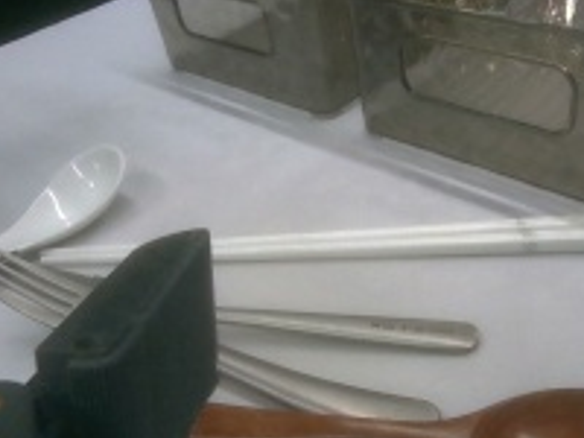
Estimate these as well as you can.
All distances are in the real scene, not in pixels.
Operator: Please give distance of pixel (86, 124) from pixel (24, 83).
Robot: Around 0.09 metres
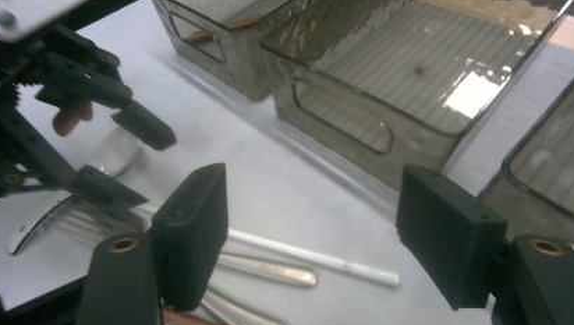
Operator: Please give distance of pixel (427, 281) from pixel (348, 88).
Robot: Around 0.13 metres
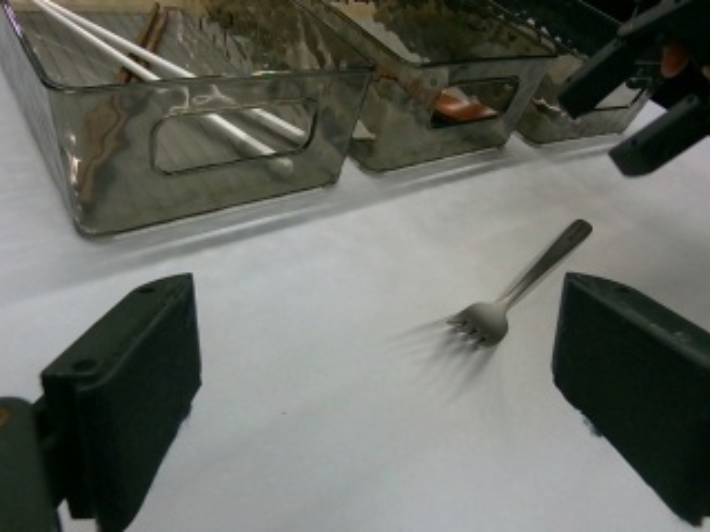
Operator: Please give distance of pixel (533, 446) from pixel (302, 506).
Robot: Around 0.10 metres
